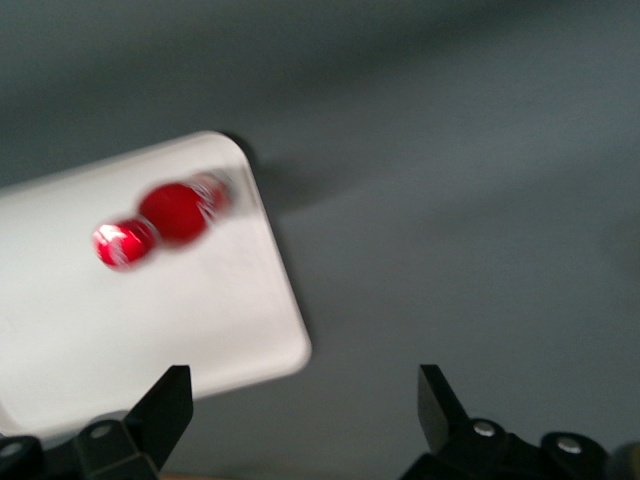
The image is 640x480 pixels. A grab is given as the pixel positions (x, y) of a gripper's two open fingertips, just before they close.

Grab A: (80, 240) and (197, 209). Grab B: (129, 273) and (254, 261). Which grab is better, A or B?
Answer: A

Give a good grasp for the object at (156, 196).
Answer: [[135, 190], [158, 273]]

